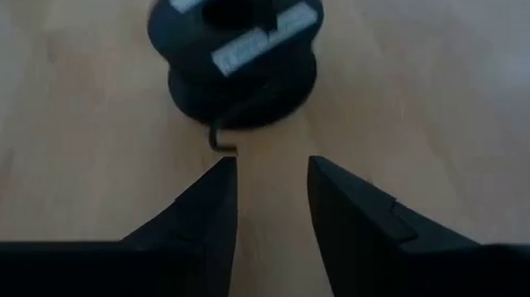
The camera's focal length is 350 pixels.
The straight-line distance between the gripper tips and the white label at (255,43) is four centimetres.
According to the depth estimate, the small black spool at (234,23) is thirteen centimetres from the camera.
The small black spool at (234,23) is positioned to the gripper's left.
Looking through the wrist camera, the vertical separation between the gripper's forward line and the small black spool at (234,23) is four centimetres up.
